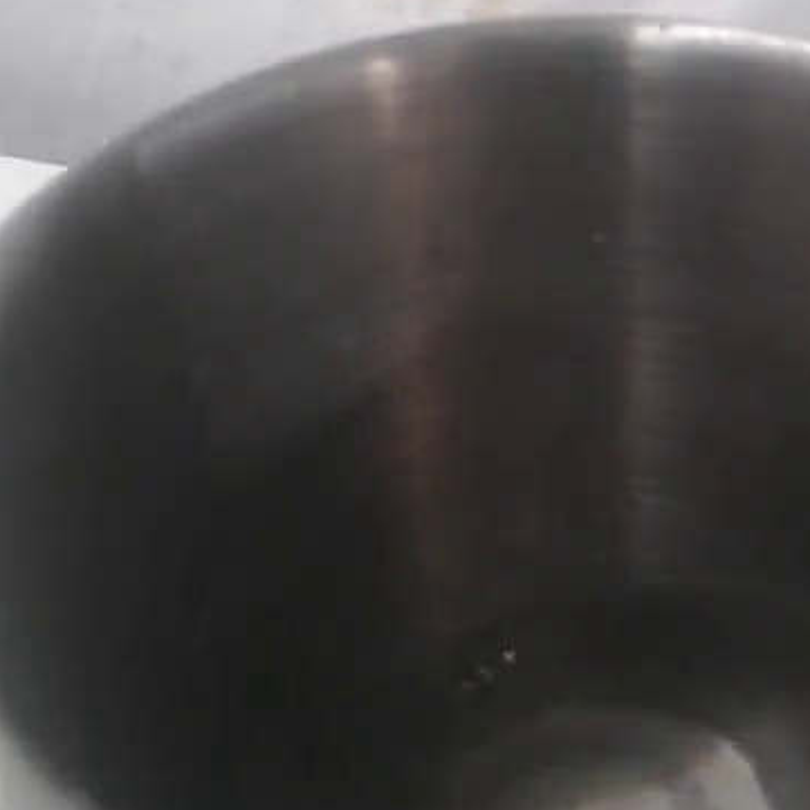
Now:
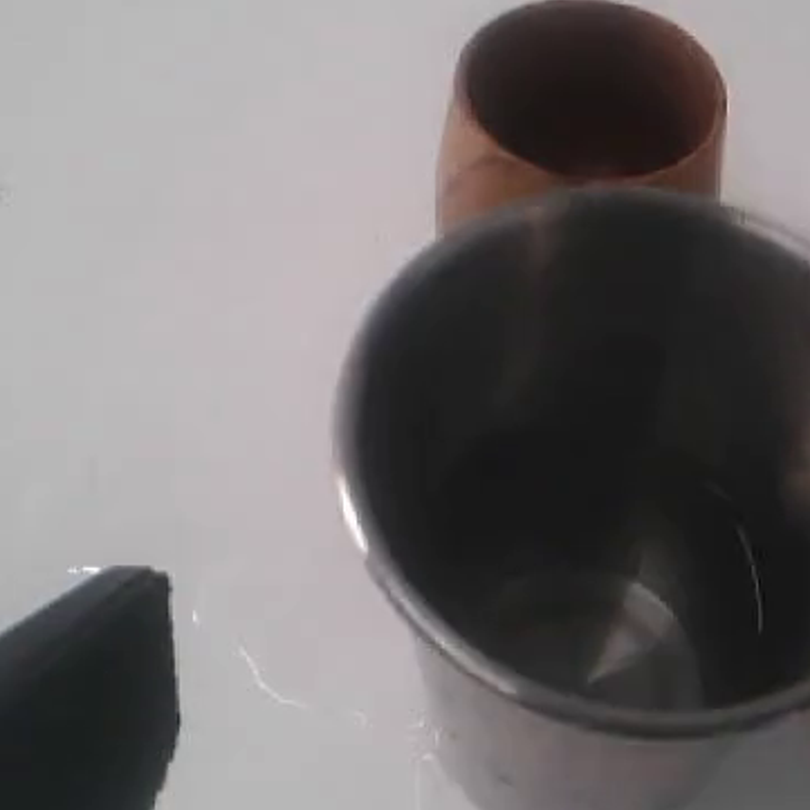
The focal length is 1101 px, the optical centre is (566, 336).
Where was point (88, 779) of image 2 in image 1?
on the gripper
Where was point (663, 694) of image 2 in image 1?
out of view
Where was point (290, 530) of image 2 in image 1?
out of view
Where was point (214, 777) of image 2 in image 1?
out of view
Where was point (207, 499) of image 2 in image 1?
out of view
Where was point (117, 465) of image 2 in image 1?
out of view
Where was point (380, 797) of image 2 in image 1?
out of view
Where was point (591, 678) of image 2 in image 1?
out of view
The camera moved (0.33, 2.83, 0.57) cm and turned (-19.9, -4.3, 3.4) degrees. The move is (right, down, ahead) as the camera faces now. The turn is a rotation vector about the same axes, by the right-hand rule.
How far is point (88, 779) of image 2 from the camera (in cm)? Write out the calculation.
In image 1: it moves with the camera, so can't triangulate
Estimated depth ≈ 10.0 cm
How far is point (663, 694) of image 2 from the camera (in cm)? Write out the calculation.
In image 1: out of view, so can't triangulate
Estimated depth ≈ 26.0 cm
